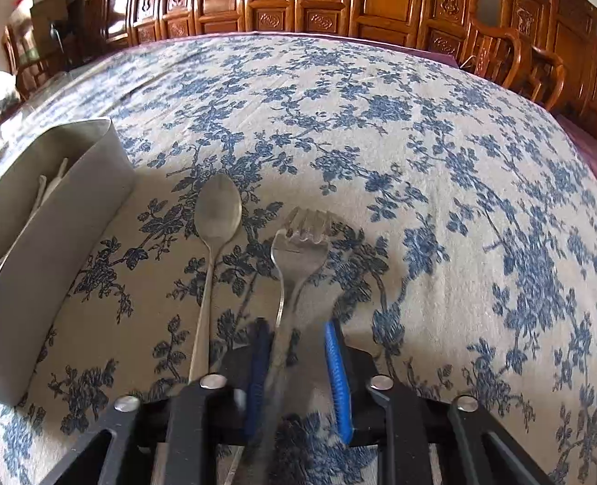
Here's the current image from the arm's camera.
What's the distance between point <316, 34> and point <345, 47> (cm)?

~62.9 centimetres

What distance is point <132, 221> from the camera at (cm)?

~16.9 centimetres

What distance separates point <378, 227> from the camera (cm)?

~16.5 centimetres

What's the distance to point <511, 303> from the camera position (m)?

~0.134 metres

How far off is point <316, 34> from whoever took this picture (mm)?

~864 millimetres

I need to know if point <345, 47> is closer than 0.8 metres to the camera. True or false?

True

